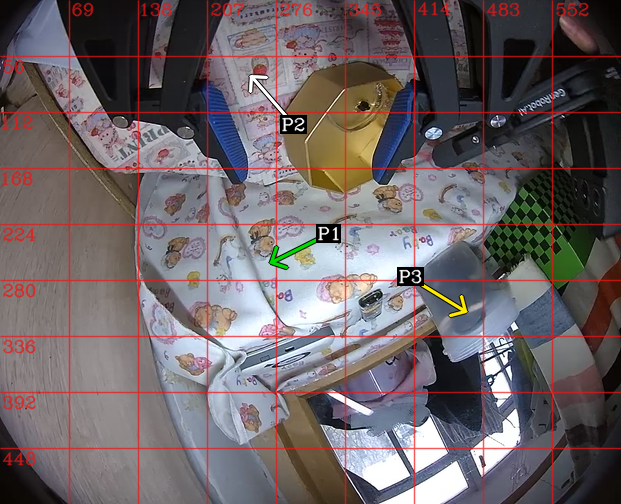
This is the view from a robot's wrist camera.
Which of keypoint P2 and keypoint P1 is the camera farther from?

Keypoint P1, it's more distant.

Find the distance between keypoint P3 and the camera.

It's 7.2 in away.

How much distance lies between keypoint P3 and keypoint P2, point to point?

Straight line: 10.8 in.

